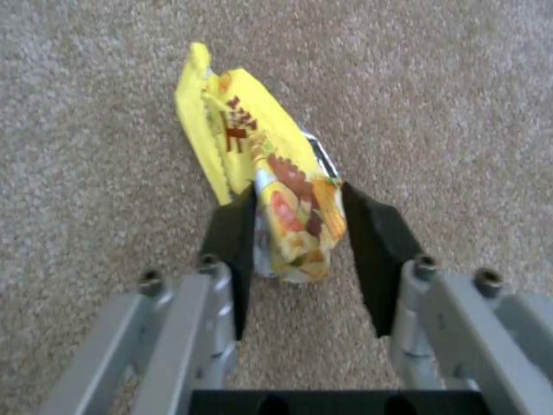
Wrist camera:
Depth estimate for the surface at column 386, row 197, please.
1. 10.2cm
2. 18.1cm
2. 18.1cm
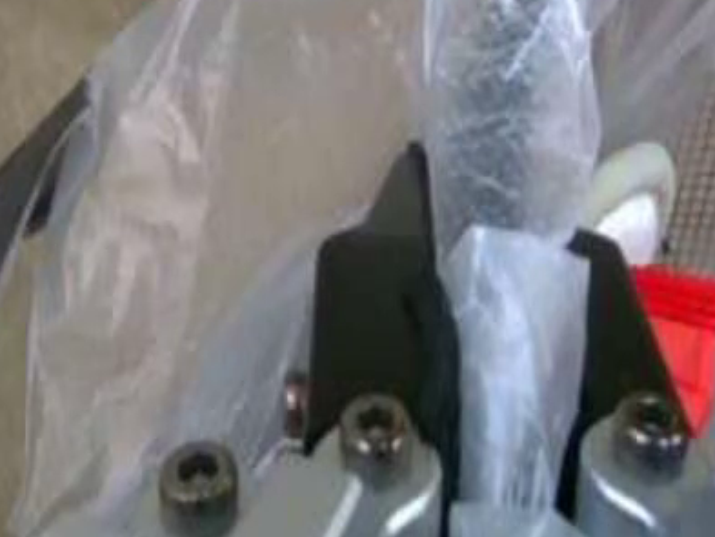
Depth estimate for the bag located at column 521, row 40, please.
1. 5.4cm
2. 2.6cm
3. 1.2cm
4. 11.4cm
4. 11.4cm
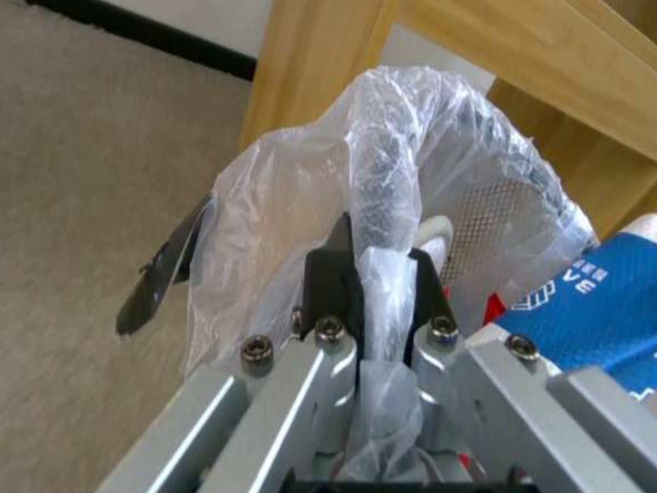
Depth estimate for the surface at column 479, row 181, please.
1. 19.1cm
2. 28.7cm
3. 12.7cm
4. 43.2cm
1. 19.1cm
